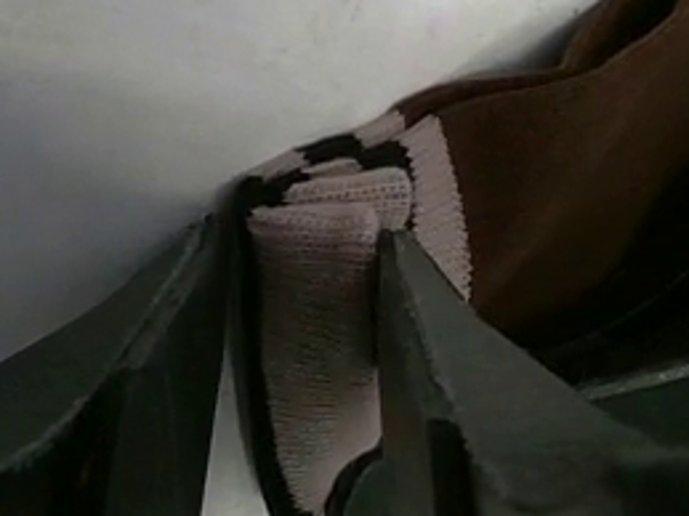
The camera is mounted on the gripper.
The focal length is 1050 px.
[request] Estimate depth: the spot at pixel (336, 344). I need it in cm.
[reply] about 15.9 cm
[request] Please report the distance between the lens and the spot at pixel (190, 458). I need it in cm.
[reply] about 12.1 cm
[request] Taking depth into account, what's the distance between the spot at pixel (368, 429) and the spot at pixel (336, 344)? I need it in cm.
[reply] about 2.0 cm
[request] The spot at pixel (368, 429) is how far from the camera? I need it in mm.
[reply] about 173 mm
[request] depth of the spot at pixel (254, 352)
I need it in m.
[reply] about 0.158 m
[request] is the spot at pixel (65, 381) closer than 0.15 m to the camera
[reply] yes
